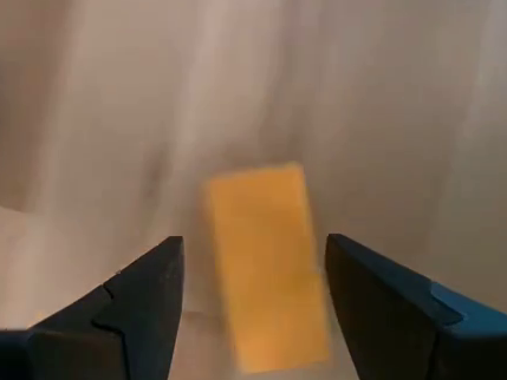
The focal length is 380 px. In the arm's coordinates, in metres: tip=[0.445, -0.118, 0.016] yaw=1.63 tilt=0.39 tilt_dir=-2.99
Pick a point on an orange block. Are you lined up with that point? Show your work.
Orange block: pixel (268, 268)
Going straight down, the gripper lands at: (256, 247)
Error right in the image ≈ 0.004 m
Error up in the image ≈ -0.006 m
Image right, in the arm's axes = (cos(yaw), sin(yaw)) = (cos(1.63), sin(1.63)) = (-0.059, 0.998)
Image up, in the arm's axes = (-sin(yaw), cos(yaw)) = (-0.998, -0.059)
Move = error right × image right + error up × image up = 0.004 × (-0.059, 0.998) + (-0.006) × (-0.998, -0.059) = (0.006, 0.004) m
Target = tip + move = (0.445, -0.118) + (0.006, 0.004) = (0.451, -0.114) m
Length of the move = √(0.006² + 0.004²) = 0.007 m
Lined up (within 0.02 m)? 0.007 < 0.02, so yes
